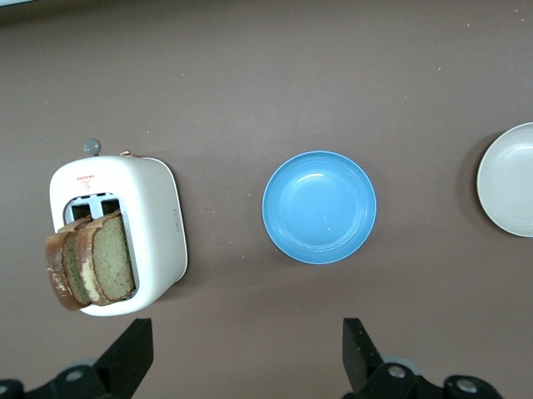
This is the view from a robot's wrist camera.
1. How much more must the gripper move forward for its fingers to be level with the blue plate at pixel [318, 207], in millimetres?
It's 420 mm.
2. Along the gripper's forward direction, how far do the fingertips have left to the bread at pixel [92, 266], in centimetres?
About 20.8 cm.
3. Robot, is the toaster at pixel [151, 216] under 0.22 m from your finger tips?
no
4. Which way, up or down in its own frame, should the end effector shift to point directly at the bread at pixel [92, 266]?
It's down in the gripper's frame.
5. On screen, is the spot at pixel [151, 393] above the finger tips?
No.
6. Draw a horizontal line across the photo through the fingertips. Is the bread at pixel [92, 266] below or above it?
The bread at pixel [92, 266] appears above the fingertips in the photo.
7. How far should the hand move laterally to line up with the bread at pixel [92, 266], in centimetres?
Roughly 19.6 cm left.
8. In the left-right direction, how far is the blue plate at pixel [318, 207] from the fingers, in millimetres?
Estimate: 98 mm right.
